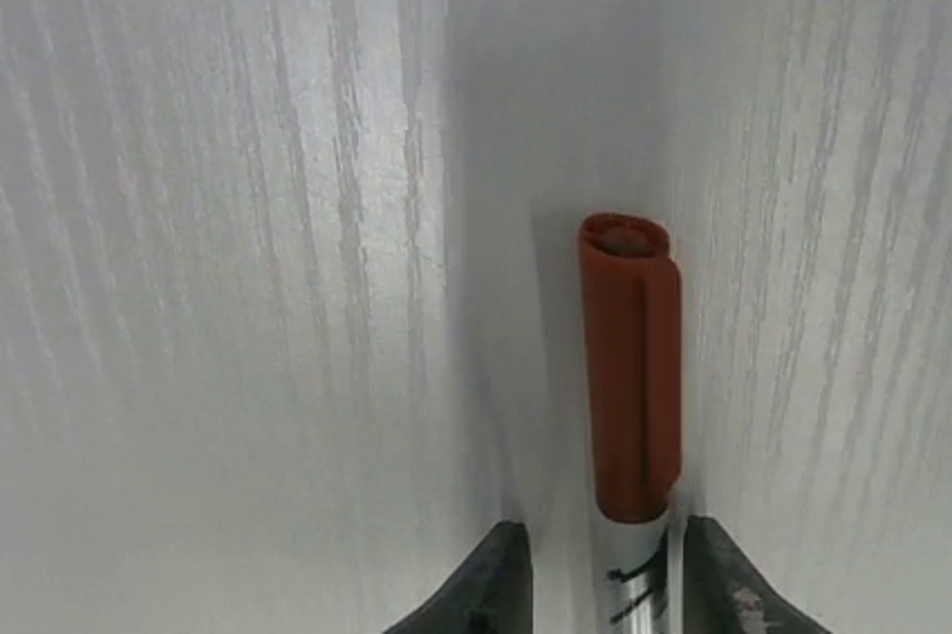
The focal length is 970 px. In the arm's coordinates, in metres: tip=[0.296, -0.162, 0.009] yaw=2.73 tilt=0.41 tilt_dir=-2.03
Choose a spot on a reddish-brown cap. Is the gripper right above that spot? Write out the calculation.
Reddish-brown cap: pixel (632, 281)
Where the gripper would land: (605, 540)
Offset right in the image ≈ 0.004 m
Offset up in the image ≈ 0.045 m
Image right, in the arm's axes = (cos(yaw), sin(yaw)) = (cos(2.73), sin(2.73)) = (-0.916, 0.400)
Image up, in the arm's axes = (-sin(yaw), cos(yaw)) = (-0.400, -0.916)
Move = offset right × image right + offset up × image up = 0.004 × (-0.916, 0.400) + 0.045 × (-0.400, -0.916) = (-0.022, -0.040) m
Goal = tip + move = (0.296, -0.162) + (-0.022, -0.040) = (0.274, -0.202) m
Length of the move = √((-0.022)² + (-0.040)²) = 0.046 m
Lined up (within 0.02 m)? 0.046 ≥ 0.02, so no
